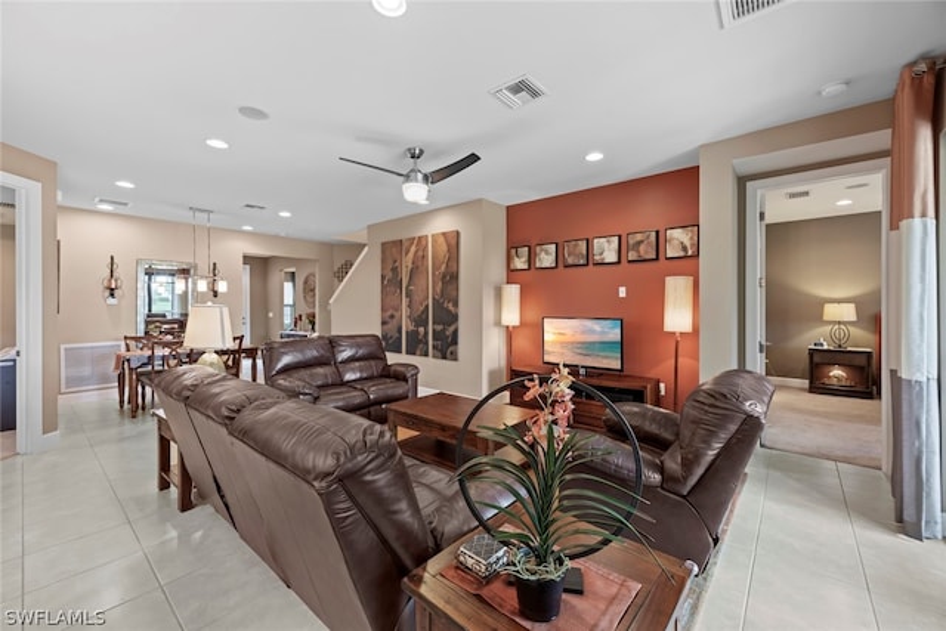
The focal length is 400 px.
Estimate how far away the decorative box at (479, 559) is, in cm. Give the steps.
Edges: (463, 543), (501, 570)
True span ≈ 12.6 cm
Apparent span = √((501 - 463)² + (570 - 543)²) = 47 px
Depth = focal length · true span / apparent span = 400 · 12.6 / 47 = 107.2 cm
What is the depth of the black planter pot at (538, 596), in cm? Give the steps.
Edges: (516, 594), (562, 594)
True span ≈ 10.5 cm
Apparent span = 562 - 516 = 46 px
Depth = focal length · true span / apparent span = 400 · 10.5 / 46 = 91.3 cm
